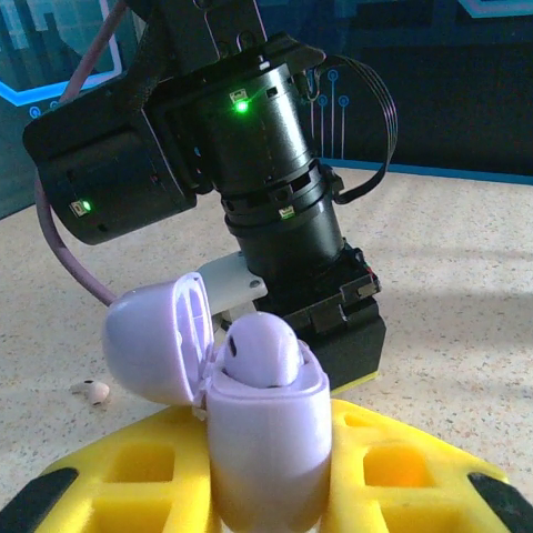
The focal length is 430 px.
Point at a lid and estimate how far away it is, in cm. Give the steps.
Location: (158, 330)
Edge pixels: (147, 286), (171, 405)
Size in the image = √((171 − 147)² + (405 − 286)²) = 121 px
Real size ≈ 1.8 cm
Depth = focal length × real size / size in the image = 430 × 1.8 / 121 = 6.4 cm
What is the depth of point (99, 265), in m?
0.481
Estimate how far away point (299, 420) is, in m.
0.061
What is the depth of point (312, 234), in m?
0.222
